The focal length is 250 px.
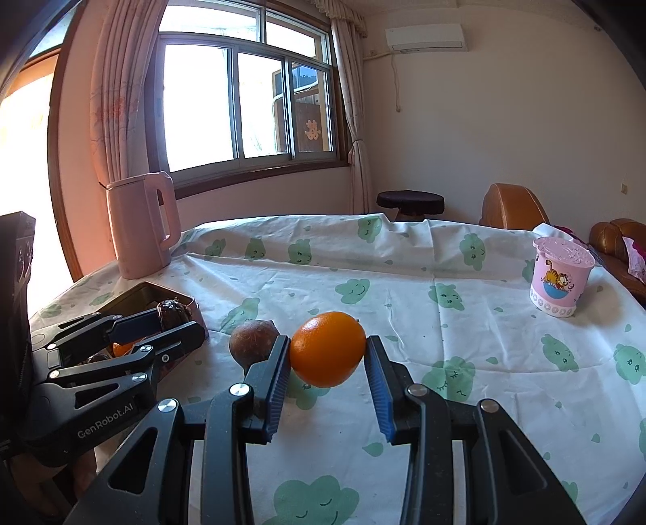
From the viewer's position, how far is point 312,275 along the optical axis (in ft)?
1.225

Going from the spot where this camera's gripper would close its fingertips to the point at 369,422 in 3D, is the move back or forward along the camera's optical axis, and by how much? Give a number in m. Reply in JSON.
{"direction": "forward", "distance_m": 0.028}

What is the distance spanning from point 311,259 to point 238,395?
1.149ft

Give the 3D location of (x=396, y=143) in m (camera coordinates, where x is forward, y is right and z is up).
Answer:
(2.145, 0.703, 1.350)

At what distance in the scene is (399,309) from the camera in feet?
0.918

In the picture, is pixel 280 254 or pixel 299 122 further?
pixel 299 122

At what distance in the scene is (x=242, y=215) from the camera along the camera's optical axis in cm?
144.1

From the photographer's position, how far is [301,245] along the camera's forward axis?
1.365ft

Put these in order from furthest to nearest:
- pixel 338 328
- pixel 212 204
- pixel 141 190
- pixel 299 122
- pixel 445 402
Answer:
pixel 299 122 → pixel 212 204 → pixel 141 190 → pixel 338 328 → pixel 445 402

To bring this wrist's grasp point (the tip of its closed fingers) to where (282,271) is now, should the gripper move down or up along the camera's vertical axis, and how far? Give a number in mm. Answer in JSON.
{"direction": "up", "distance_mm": 48}

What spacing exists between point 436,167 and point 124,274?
2.450 meters

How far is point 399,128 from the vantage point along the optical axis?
6.757 ft

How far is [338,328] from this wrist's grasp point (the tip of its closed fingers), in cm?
2.4

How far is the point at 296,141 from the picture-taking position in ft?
5.703

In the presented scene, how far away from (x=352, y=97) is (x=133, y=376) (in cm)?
244.8

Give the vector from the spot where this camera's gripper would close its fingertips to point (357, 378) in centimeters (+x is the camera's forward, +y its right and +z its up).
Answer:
(6.9, 2.5, -4.8)

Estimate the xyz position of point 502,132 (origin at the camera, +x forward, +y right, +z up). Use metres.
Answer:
(1.504, 1.580, 1.308)

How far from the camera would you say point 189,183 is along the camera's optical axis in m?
1.135

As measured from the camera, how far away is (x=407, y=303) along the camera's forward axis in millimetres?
290

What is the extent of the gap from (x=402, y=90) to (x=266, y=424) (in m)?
2.716

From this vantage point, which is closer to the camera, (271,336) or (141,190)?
(271,336)

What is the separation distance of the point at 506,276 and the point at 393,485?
339mm

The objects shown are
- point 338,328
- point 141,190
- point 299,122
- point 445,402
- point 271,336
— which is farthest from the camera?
point 299,122

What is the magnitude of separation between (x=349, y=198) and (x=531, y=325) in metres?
2.286

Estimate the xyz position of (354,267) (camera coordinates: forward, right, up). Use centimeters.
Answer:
(38.3, 4.5, 1.7)

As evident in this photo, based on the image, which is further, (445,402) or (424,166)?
(424,166)

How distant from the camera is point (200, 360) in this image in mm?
222
